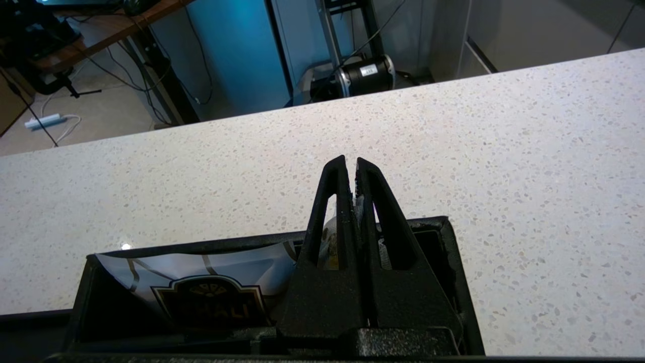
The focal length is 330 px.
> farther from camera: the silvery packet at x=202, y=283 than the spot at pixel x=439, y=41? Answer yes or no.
no
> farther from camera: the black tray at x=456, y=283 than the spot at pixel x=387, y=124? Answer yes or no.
no
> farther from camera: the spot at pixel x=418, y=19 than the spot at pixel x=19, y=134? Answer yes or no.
no
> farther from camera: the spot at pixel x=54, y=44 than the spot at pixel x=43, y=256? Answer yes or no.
yes
